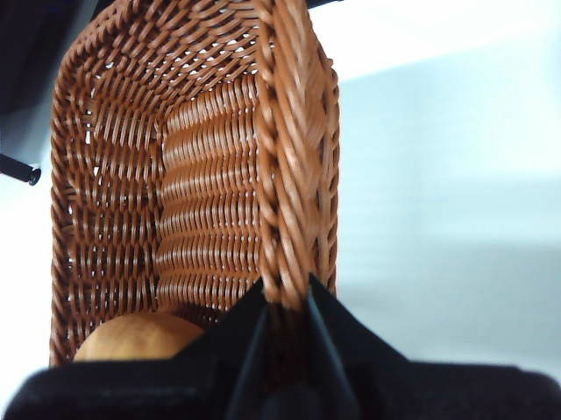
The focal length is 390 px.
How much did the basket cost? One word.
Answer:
Unknown
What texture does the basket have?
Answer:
It has a woven, wicker-like texture.
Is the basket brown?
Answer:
Yes, it's brown.
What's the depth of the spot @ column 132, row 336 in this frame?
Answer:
~187 mm
